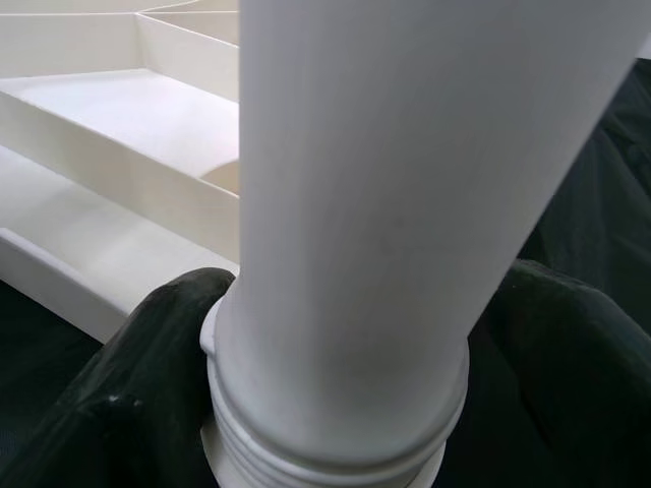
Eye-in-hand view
Input: Tell me the distance from the camera to the spot at x=58, y=195. Answer in a sentence.
Output: The range from the camera to the spot at x=58, y=195 is 18.8 centimetres.
Input: distance camera the leg near x=387, y=203
Tell me briefly.
Output: The leg near x=387, y=203 is at a depth of 4.7 centimetres.
Input: is the spot at x=345, y=120 closer than 2 centimetres to the camera
Return a boolean.
Output: false
Input: Please determine whether the spot at x=559, y=81 is closer to the camera than the spot at x=128, y=327. Return a boolean.
Output: true
Input: Depth estimate for the spot at x=378, y=75, please. Answer in a sentence.
Output: The distance between the lens and the spot at x=378, y=75 is 4.0 centimetres.
Input: In this picture, how far from the camera is the spot at x=4, y=310? Tell me briefly.
Output: The spot at x=4, y=310 sits 14.1 centimetres from the camera.
